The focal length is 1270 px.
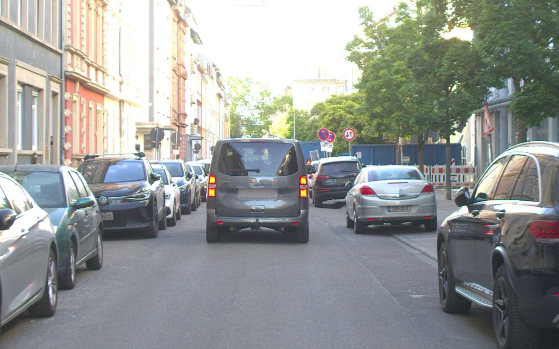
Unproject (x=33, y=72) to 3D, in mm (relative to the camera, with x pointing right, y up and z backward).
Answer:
(-6671, 2759, -34252)

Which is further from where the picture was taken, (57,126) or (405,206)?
(57,126)

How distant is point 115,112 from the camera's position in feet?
169

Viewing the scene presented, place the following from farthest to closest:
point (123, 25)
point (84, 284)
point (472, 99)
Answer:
point (123, 25) > point (472, 99) > point (84, 284)

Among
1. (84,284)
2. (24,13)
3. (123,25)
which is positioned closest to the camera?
(84,284)

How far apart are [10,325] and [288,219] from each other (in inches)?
478

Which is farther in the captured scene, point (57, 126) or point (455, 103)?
point (455, 103)

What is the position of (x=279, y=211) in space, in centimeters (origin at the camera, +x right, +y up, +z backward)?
(0, -63, -2187)

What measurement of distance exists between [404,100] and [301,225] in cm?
2881

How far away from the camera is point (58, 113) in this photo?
1496 inches

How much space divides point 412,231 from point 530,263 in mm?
18073

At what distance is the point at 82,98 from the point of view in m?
42.0

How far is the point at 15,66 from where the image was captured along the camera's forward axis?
32013mm

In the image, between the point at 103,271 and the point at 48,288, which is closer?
the point at 48,288

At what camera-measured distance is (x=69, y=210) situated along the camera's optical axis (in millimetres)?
15030

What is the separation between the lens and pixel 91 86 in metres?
43.2

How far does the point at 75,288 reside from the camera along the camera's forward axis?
1466cm

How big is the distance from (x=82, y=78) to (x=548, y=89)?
20.2 m

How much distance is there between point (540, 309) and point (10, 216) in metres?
4.23

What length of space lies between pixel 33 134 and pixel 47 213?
2336 centimetres

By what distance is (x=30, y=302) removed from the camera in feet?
34.8

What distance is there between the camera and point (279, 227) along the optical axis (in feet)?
71.4

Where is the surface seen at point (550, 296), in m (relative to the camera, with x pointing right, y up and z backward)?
(1.91, -0.86, -8.95)
